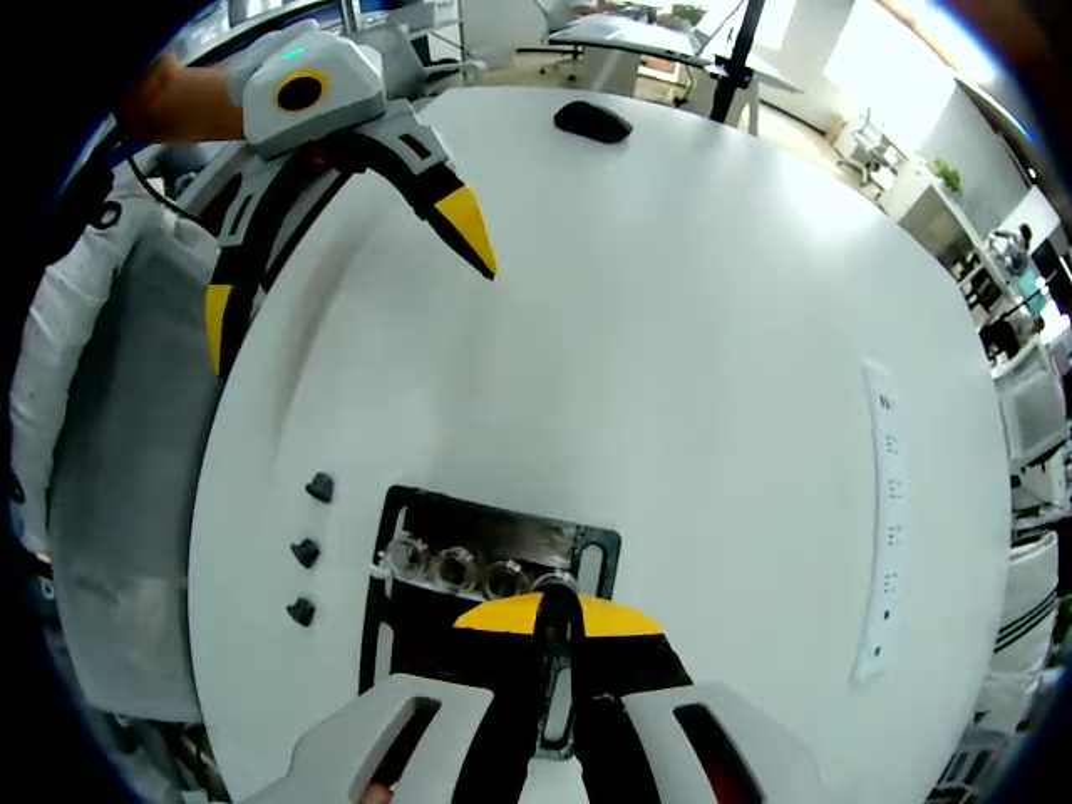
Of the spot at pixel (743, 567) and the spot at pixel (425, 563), the spot at pixel (425, 563) is higher.
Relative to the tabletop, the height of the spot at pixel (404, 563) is 5.1 cm.
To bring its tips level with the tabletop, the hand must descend 6.6 cm.
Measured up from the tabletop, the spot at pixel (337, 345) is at 0.0 cm.
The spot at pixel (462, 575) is 4.7 cm above the tabletop.
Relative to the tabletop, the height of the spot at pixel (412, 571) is 5.1 cm.
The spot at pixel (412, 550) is 5.1 cm above the tabletop.
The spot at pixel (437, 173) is 10.8 cm above the tabletop.
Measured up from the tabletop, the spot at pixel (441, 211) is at 9.8 cm.
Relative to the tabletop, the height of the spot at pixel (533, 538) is 4.4 cm.
